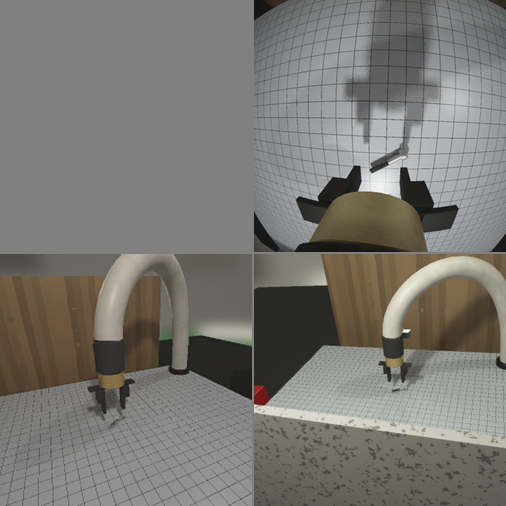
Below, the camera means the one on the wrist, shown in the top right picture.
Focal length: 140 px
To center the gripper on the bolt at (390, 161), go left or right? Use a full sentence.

In the photo, the bolt at (390, 161) is found to the right of the gripper.

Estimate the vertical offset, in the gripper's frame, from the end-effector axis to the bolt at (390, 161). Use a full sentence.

Relative to where the jaws point in the wrist view, the bolt at (390, 161) is 0.3 centimeters up.

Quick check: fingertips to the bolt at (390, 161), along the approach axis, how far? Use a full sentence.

The approach depth from the fingertips to the bolt at (390, 161) is about 3.2 centimeters.

